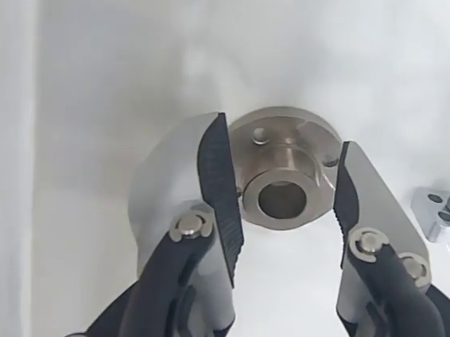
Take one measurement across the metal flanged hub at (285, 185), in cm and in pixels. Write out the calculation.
Real size: about 4.7 cm
Opposite edges: (285, 107), (285, 229)
Apparent size = 229 - 107 = 122 px
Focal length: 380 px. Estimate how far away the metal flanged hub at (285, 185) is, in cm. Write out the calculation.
Depth = focal length * real size / apparent size = 380 * 4.7 / 122 = 14.6 cm
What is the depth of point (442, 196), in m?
0.173
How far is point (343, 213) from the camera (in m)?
0.113
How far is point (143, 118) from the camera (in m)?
0.148
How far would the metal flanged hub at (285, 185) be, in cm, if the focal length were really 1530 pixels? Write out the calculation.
Depth = focal length * real size / apparent size = 1530 * 4.7 / 122 = 58.9 cm
